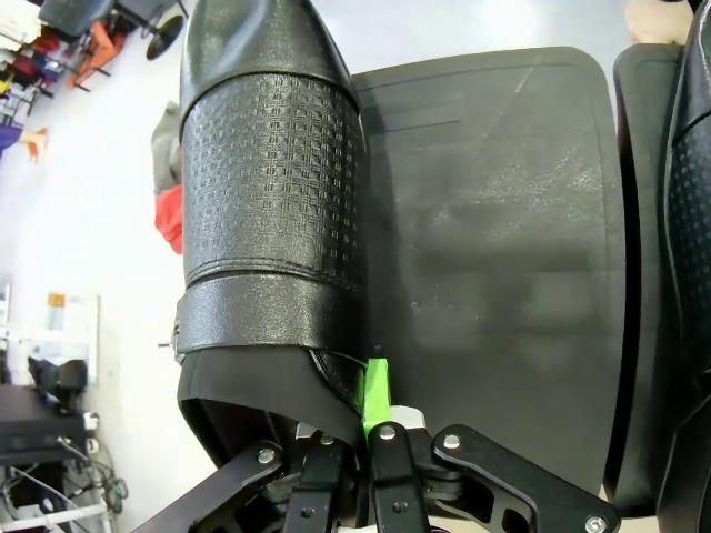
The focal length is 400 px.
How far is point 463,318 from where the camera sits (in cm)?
19.5

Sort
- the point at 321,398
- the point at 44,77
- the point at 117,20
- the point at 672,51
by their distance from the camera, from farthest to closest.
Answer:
1. the point at 44,77
2. the point at 117,20
3. the point at 672,51
4. the point at 321,398

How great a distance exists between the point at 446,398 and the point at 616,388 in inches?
3.53

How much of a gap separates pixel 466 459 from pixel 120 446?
230.0 centimetres

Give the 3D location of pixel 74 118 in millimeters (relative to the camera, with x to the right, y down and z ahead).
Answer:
(-2286, -1251, 2520)

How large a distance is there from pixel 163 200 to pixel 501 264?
0.656 meters

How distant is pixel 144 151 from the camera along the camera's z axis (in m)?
1.957

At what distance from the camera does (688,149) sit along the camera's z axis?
123mm

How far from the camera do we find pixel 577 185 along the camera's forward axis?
164 millimetres

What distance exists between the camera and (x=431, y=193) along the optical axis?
0.634 ft

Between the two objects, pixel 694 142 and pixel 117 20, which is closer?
pixel 694 142

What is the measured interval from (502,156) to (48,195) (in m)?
3.481

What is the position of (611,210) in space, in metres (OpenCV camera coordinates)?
(0.116, -0.029, 0.158)

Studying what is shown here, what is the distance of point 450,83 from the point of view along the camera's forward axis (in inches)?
7.14

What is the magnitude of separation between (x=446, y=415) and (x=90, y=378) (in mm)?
2414

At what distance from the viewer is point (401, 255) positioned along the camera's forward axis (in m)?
0.204

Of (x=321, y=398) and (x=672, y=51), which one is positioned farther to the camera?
(x=672, y=51)

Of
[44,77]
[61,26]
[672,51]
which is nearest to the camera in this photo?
[672,51]

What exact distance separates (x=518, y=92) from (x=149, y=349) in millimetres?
1934

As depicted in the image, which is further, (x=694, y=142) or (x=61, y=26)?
(x=61, y=26)

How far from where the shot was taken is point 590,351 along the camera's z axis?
0.559 ft

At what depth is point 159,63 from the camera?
81.51 inches

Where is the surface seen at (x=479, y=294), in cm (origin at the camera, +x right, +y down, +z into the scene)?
(5.9, 1.0, 19.0)
